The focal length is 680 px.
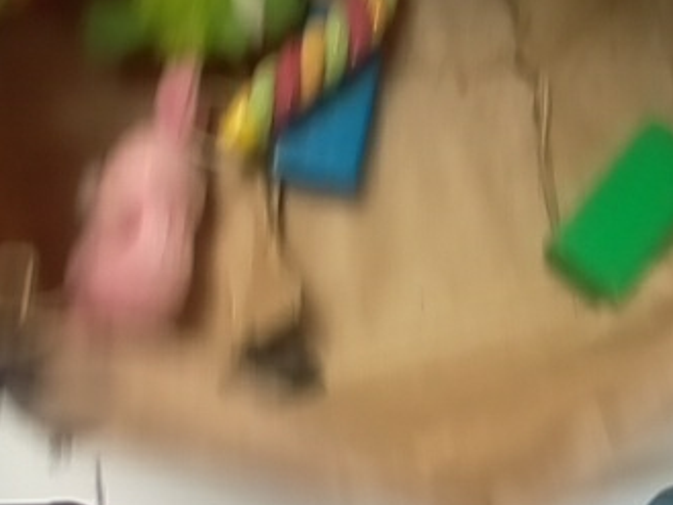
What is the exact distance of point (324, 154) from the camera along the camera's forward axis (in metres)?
0.250

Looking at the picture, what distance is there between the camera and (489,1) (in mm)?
271

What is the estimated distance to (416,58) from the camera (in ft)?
0.872

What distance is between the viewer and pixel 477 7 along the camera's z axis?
27.1cm

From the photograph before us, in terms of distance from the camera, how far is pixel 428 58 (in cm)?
26.6
